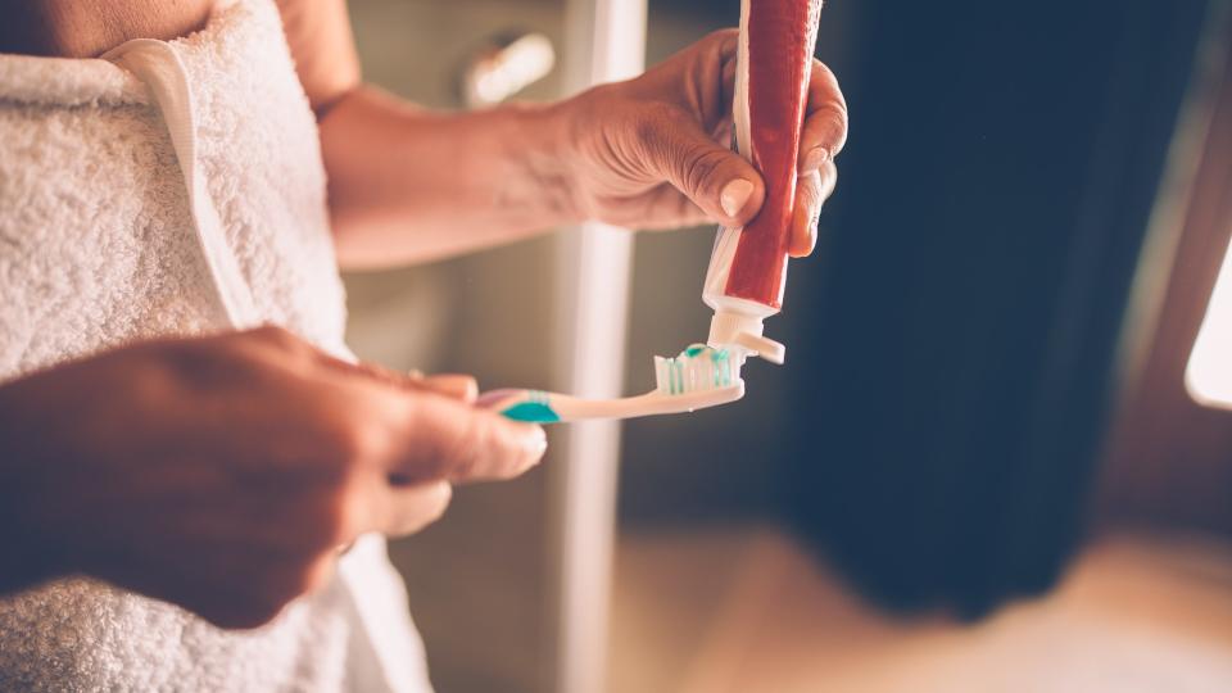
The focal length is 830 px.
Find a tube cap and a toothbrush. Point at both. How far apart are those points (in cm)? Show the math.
Tube cap: at (744, 335), depth ≈ 27.6 cm
Toothbrush: at (667, 395), depth ≈ 28.0 cm
Difference across the image ≈ 3.3 cm
Depth difference = 28.0 - 27.6 = 0.4 cm
Straight-line distance = √(difference across the image² + depth difference²) = √(3.3² + 0.4²) = 3.3 cm
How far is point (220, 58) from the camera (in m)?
0.283
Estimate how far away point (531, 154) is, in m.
0.377
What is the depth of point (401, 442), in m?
0.213
